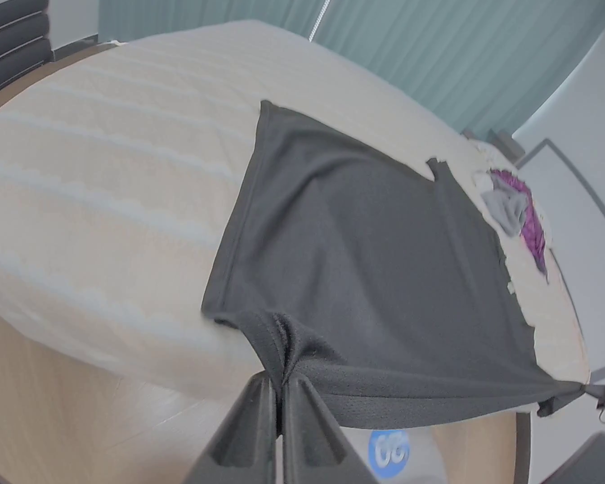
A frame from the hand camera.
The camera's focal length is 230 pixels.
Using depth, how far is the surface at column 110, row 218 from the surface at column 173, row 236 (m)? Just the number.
0.055
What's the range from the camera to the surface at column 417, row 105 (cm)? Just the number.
109.6
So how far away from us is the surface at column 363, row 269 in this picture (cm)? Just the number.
23.4
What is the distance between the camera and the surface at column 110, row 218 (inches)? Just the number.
5.8
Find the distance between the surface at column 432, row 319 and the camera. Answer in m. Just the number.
0.237
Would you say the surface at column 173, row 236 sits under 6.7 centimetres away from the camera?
No.
